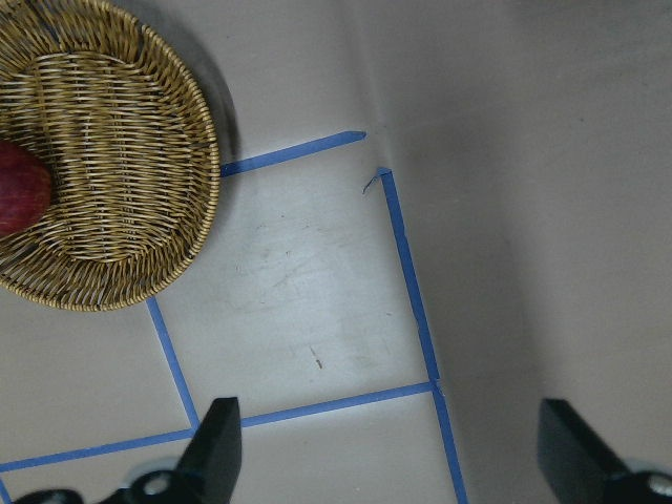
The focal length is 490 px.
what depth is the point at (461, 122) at Approximately 39.1 cm.
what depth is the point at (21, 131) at Approximately 41.0 cm.
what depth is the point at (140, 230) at Approximately 42.5 cm.
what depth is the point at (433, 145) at Approximately 39.8 cm.
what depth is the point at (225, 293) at Approximately 44.4 cm.
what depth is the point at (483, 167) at Approximately 40.0 cm.
